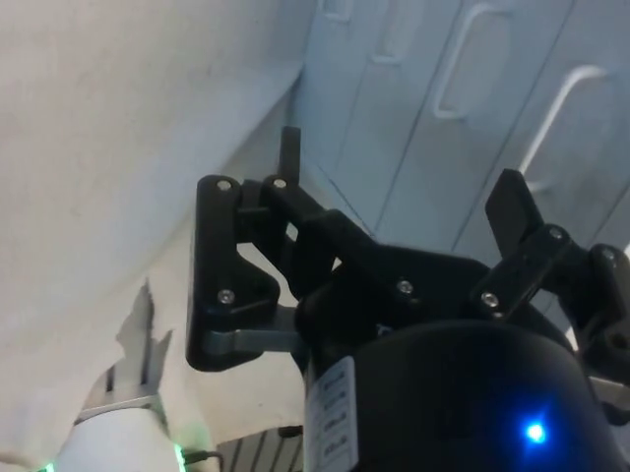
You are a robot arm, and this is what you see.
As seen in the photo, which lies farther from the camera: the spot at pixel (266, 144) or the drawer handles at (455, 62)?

the spot at pixel (266, 144)

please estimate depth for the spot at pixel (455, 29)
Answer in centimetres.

approx. 35.6 cm

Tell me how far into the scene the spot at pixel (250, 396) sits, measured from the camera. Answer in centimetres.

approx. 84.9 cm

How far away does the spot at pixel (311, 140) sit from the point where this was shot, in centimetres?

approx. 53.3 cm

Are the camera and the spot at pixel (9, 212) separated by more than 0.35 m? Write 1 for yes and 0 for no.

1

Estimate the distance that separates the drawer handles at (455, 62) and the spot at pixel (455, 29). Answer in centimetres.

approx. 3.7 cm

